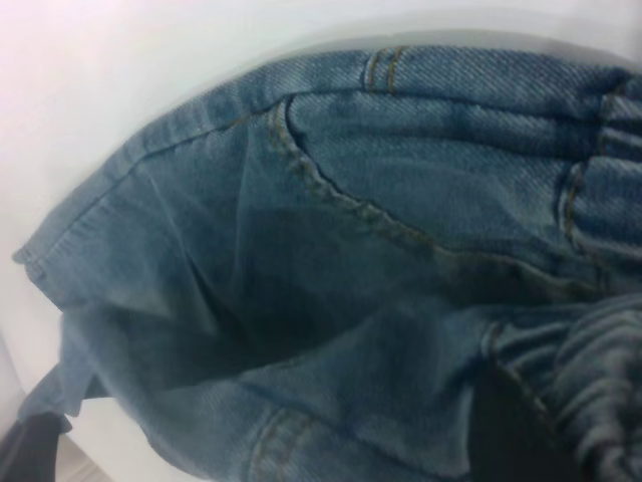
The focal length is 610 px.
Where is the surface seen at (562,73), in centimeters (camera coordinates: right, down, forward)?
(5.7, -4.0, 14.2)

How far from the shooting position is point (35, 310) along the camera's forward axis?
0.569 metres

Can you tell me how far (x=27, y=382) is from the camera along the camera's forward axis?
848 mm

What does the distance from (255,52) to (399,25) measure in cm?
5.5

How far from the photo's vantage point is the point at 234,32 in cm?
19.5

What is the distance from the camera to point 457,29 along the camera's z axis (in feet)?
0.491

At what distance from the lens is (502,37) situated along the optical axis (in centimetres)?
14.4

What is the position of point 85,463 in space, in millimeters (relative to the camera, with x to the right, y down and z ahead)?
(-342, 323, 914)

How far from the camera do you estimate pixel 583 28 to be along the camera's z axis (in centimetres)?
13.2

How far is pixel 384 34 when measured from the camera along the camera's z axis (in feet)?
0.533

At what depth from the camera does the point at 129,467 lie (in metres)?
0.730

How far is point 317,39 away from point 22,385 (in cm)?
88.3

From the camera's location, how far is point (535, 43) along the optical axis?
14.0 centimetres

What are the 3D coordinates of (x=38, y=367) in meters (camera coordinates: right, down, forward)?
(-0.329, 0.144, 0.731)
